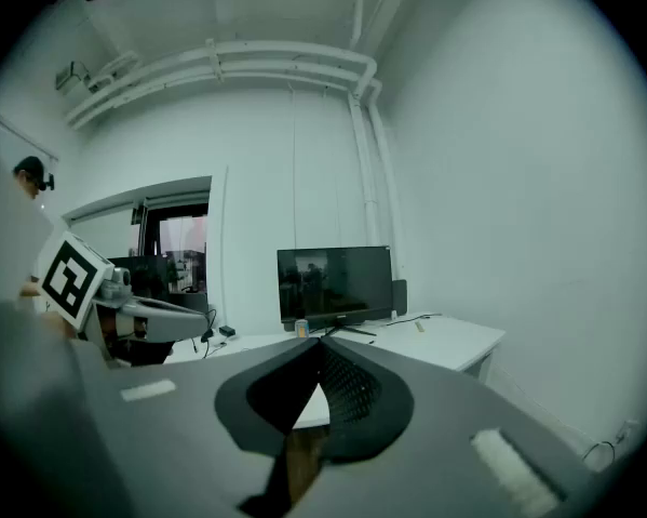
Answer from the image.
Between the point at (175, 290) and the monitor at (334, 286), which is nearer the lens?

The monitor at (334, 286) and the point at (175, 290) differ in depth, and the closer of them is the monitor at (334, 286).

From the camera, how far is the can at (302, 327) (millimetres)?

In this image, the depth of the can at (302, 327) is roughly 617 millimetres.

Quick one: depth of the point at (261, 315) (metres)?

Seen from the camera, the point at (261, 315) lies at a depth of 0.932 metres.

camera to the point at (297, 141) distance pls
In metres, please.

The distance between the lens and the point at (297, 141) is 1.066 metres.

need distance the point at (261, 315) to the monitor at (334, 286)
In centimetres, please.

distance from the point at (261, 315) to the monitor at (334, 286) is roughly 49.4 centimetres

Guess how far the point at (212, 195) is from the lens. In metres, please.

The point at (212, 195) is at a depth of 0.887 metres.

